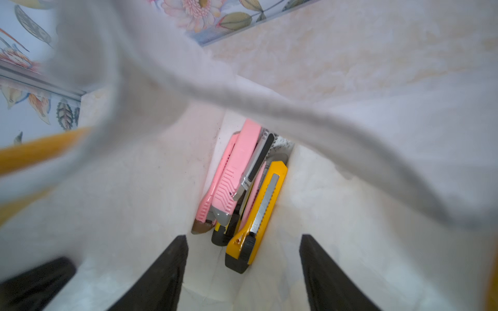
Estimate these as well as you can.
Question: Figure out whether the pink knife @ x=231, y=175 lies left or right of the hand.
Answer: left

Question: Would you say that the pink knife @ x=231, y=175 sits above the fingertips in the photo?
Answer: yes

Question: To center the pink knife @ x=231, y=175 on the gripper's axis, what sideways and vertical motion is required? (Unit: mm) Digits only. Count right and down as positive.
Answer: [-19, 55]

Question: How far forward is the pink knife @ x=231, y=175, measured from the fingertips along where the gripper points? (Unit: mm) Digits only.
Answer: 145

